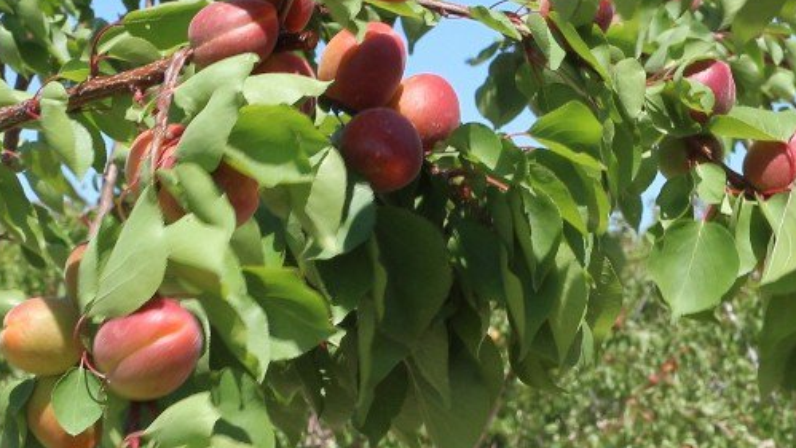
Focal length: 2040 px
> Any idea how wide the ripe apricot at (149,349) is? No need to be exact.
roughly 5cm
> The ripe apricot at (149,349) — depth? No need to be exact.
roughly 88cm
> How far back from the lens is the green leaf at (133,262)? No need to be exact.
roughly 88cm
